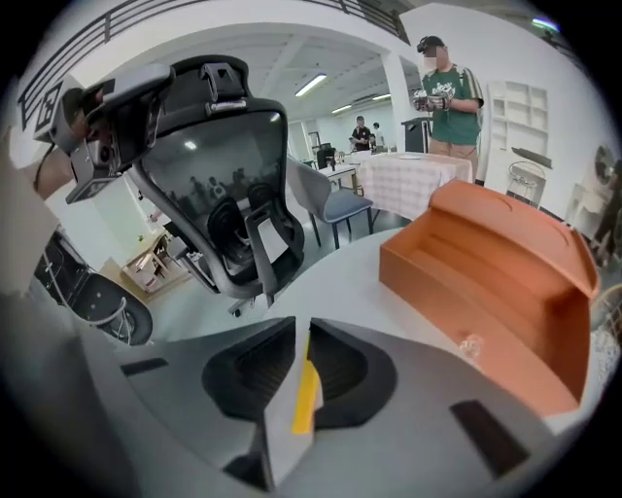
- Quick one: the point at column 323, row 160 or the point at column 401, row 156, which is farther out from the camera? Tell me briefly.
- Probably the point at column 323, row 160.
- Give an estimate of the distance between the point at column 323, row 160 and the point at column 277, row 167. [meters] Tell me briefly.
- 3.000 meters
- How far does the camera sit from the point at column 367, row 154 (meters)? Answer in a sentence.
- It's about 2.269 meters away.
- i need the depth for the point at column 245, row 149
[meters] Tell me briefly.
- Roughly 0.391 meters from the viewpoint.
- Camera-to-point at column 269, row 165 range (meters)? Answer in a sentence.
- The point at column 269, row 165 sits about 0.497 meters away.
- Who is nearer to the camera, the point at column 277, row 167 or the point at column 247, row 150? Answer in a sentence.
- Pretty sure it's the point at column 247, row 150.
